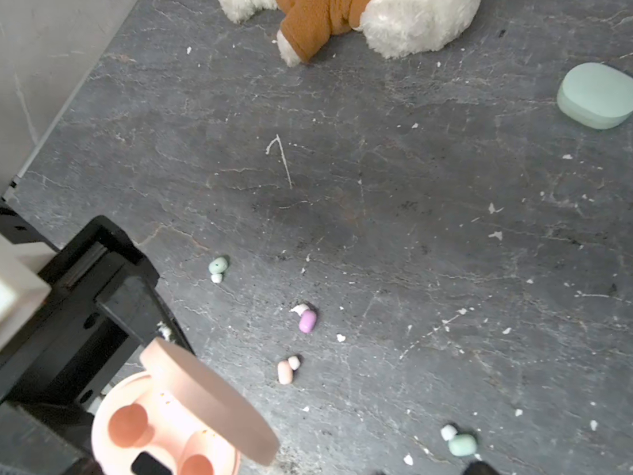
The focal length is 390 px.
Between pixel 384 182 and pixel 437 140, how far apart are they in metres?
0.065

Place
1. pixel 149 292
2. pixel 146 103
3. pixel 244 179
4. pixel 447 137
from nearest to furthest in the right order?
pixel 149 292 → pixel 447 137 → pixel 244 179 → pixel 146 103

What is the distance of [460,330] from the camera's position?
35.4 cm

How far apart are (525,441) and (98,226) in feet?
1.133

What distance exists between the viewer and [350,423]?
1.158 ft

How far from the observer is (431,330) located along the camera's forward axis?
360mm

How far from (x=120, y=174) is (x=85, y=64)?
0.276 metres

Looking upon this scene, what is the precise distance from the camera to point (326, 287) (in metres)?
0.395

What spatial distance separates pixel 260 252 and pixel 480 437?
26.3 centimetres

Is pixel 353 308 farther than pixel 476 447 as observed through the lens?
Yes

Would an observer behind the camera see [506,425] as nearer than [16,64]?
Yes

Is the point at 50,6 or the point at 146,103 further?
the point at 50,6

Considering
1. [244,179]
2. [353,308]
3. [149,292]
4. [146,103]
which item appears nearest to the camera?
[149,292]

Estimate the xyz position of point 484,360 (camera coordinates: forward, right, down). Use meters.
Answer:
(0.343, 0.144, 0.101)

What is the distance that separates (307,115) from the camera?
0.457 m

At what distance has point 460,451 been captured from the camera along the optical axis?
317 mm

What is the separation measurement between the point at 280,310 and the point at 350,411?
115mm

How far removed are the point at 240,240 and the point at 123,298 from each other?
283 mm

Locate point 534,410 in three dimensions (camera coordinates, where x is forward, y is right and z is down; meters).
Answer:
(0.324, 0.175, 0.133)

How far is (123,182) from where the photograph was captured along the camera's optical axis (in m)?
0.503

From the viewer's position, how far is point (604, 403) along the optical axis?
0.316m

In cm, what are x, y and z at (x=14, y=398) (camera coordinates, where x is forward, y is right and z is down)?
(13.5, -11.5, 5.8)

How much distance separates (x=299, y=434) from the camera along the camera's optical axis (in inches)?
14.19
